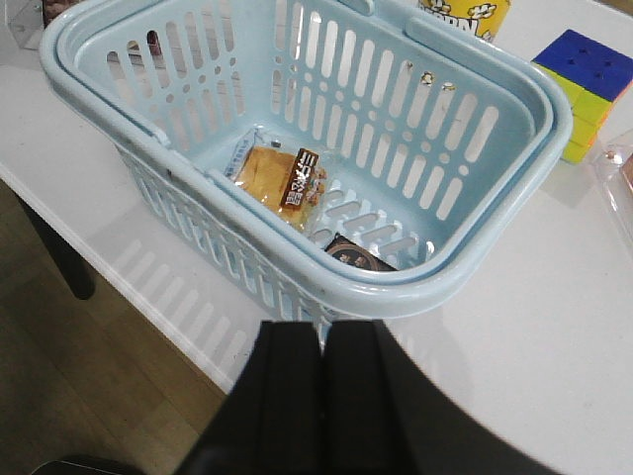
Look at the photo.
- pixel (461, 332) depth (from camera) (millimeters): 417
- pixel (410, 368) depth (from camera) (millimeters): 92
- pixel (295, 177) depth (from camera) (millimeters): 434
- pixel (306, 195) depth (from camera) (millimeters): 430
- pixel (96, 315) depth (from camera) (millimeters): 1274
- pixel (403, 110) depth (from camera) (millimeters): 407
